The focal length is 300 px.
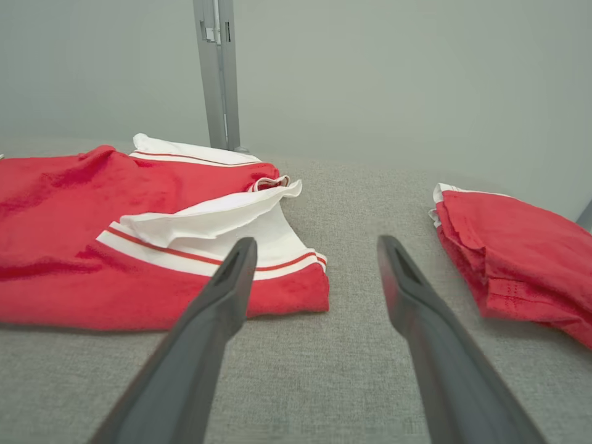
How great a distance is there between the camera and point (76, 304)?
0.632ft

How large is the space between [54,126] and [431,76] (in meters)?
0.794

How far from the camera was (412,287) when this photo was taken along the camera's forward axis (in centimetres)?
8.2

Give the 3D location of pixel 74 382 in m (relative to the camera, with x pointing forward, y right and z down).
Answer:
(0.170, -0.126, 0.092)

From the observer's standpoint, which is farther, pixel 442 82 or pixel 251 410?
pixel 442 82

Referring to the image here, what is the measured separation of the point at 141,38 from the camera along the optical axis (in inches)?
21.59

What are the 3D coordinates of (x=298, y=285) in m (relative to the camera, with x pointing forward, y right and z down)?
(0.203, 0.001, 0.043)

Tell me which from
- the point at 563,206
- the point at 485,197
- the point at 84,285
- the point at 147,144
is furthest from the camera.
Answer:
the point at 563,206

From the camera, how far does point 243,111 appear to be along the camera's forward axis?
2.067ft

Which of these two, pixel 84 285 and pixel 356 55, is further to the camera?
pixel 356 55

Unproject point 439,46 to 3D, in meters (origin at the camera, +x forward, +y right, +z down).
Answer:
(0.547, 0.268, -0.329)

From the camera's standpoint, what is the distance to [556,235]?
0.778ft

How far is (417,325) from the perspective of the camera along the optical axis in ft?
0.247

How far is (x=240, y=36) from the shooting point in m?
0.545

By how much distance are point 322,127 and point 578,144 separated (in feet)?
2.009

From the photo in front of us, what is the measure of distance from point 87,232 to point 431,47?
24.37 inches

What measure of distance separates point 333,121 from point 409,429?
1.888ft

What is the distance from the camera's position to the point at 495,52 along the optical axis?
1.810 ft

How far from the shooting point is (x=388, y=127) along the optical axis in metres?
0.640

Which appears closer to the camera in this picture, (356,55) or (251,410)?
(251,410)

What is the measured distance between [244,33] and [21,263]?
1.669ft

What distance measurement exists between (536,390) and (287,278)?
0.565 ft

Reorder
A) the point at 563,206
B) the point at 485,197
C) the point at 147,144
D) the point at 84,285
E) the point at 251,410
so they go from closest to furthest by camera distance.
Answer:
the point at 251,410, the point at 84,285, the point at 485,197, the point at 147,144, the point at 563,206
